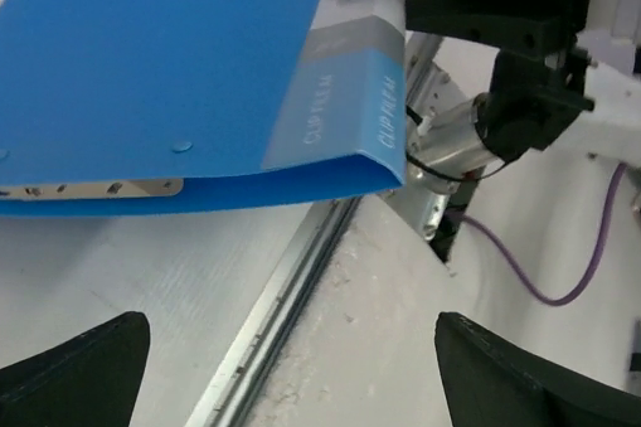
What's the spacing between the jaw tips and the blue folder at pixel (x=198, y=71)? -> approx. 14.6 cm
